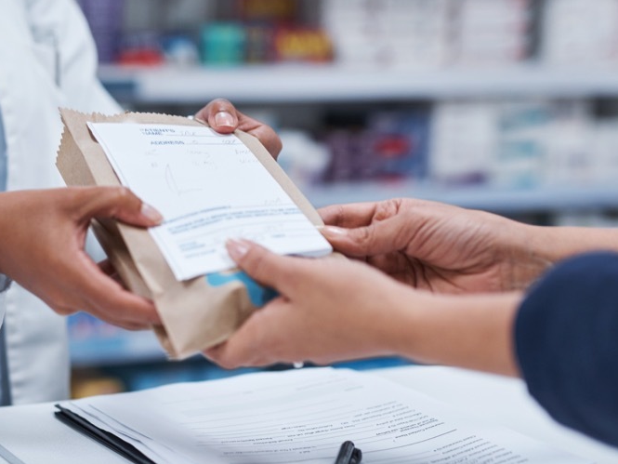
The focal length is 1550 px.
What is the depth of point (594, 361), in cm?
84.7
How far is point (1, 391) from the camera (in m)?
1.35
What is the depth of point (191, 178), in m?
1.07
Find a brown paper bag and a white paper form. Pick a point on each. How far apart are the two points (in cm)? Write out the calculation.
Brown paper bag: pixel (145, 260), depth ≈ 100.1 cm
White paper form: pixel (306, 435), depth ≈ 107.4 cm
Offset across the image ≈ 16.2 cm
Depth offset = 107.4 - 100.1 = 7.3 cm
Straight-line distance = sqrt(offset across the image^2 + depth offset^2) = sqrt(16.2^2 + 7.3^2) = 17.8 cm
